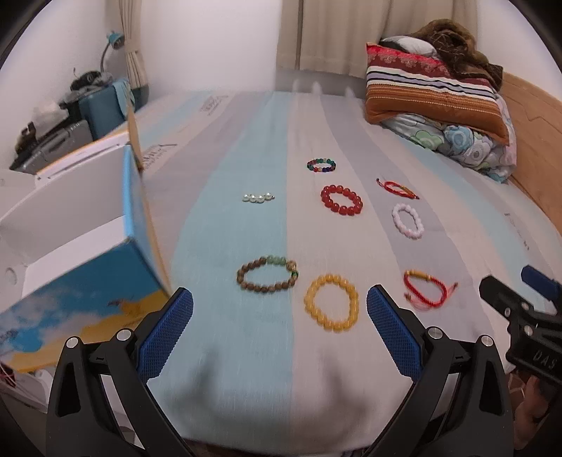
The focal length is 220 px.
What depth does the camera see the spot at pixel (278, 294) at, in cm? 22.8
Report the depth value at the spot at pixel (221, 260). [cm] 25.5
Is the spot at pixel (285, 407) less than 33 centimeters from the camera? yes
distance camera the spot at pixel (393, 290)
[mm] 232
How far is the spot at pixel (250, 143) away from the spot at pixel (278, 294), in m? 0.445
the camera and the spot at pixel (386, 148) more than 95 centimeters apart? no
